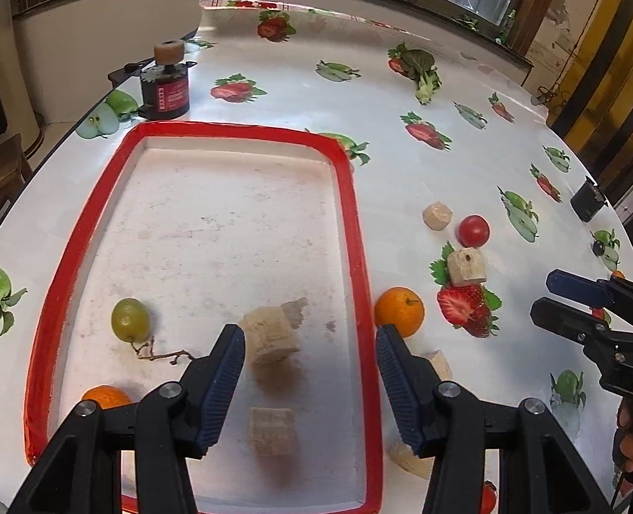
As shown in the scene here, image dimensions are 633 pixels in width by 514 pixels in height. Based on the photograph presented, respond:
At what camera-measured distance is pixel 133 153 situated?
0.241m

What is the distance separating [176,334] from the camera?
0.578ft

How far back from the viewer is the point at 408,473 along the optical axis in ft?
0.511

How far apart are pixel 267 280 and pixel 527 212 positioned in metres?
0.369

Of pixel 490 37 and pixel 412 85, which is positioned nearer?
pixel 412 85

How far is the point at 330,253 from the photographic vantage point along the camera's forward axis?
0.781ft

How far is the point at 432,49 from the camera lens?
0.490 meters

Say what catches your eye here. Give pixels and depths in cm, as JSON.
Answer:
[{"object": "green grape", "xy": [129, 318], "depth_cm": 15.3}, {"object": "red-rimmed white tray", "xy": [358, 245], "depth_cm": 21.6}, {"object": "red tomato", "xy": [474, 230], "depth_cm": 26.2}]

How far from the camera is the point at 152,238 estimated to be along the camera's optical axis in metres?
0.209

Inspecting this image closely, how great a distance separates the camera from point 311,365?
0.611 ft

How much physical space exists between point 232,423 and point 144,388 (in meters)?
0.058

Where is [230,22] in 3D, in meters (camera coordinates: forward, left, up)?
(0.448, 0.165, 0.458)

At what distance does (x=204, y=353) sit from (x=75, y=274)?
110mm

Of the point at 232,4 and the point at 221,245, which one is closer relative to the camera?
the point at 221,245

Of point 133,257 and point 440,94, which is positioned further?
point 440,94

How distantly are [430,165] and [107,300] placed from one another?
1.179ft

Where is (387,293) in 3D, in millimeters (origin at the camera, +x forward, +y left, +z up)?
(204, -49, -25)

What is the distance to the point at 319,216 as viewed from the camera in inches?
10.06
